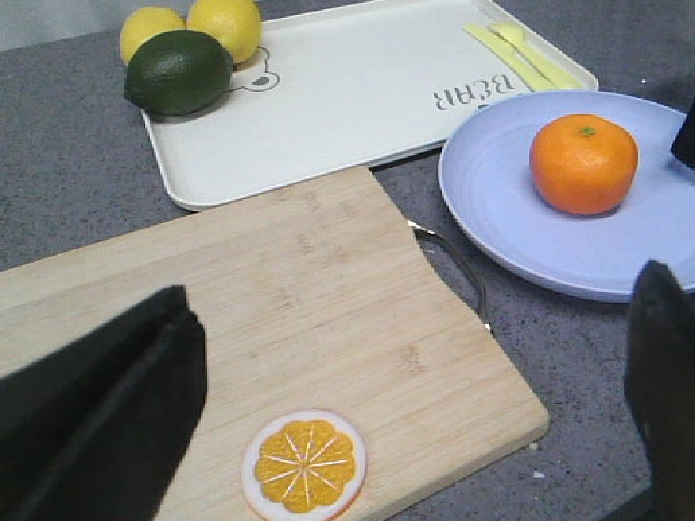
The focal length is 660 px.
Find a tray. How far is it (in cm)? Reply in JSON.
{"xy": [345, 86], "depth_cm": 60.9}
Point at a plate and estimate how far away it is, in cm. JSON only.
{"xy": [690, 221], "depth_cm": 46.2}
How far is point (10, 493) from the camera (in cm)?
6.3
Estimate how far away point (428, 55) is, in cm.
65.7
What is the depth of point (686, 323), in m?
0.090
